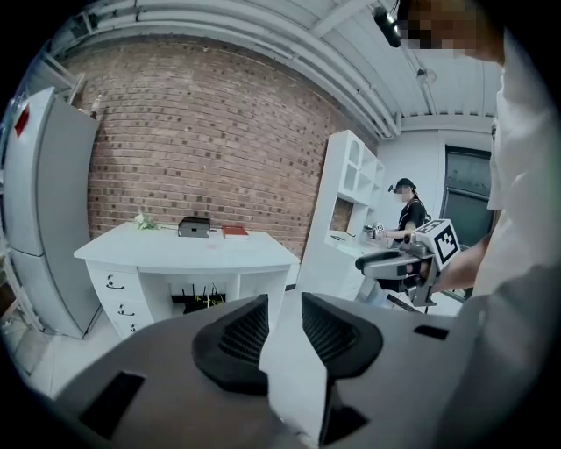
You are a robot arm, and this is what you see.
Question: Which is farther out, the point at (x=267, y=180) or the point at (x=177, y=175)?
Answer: The point at (x=267, y=180) is the farther one.

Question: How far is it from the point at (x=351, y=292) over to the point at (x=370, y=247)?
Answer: Roughly 55.1 cm in a straight line.

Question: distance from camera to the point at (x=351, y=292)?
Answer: The point at (x=351, y=292) sits about 117.5 cm away.

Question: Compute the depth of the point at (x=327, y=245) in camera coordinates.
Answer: It's roughly 125.1 cm from the lens.

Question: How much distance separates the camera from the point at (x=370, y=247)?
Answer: Looks like 134.8 cm.

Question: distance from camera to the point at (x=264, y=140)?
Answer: 104.6 cm from the camera.

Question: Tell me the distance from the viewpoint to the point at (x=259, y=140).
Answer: 102.6 cm, roughly.

